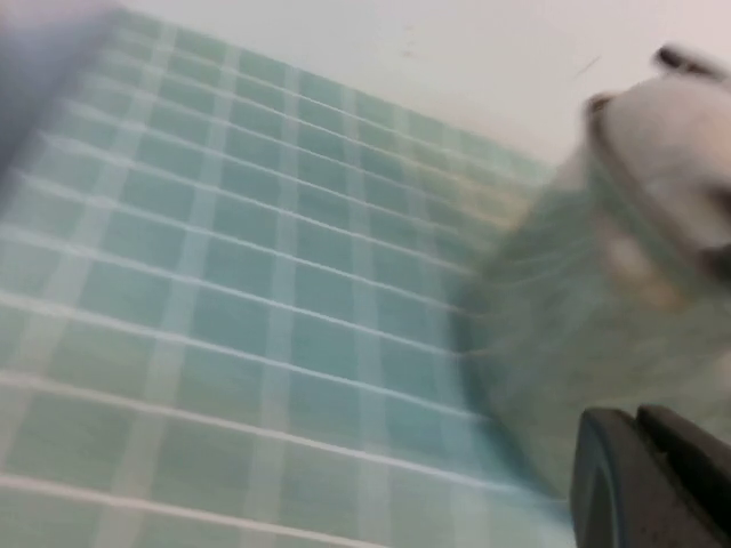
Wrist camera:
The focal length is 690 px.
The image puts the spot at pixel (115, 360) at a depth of 278 mm.
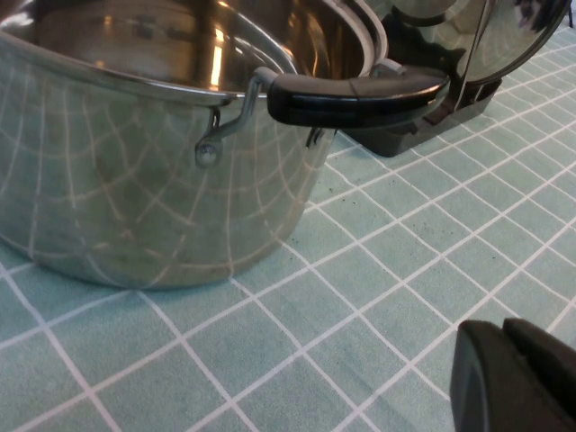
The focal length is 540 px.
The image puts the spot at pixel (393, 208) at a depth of 443 mm.
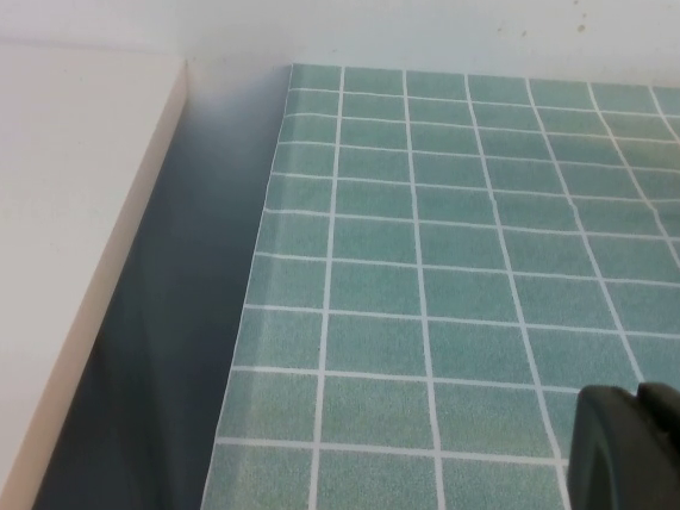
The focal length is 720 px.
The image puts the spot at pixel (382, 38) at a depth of 570 mm.
